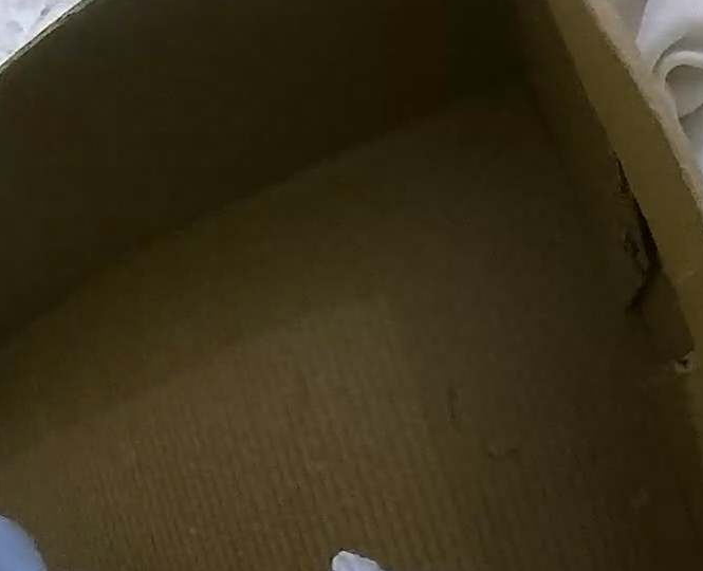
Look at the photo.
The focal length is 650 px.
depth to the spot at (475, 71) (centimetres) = 18
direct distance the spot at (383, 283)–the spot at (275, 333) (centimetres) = 4
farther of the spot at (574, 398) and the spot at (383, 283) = spot at (383, 283)
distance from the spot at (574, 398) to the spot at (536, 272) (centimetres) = 4
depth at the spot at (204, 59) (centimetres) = 14
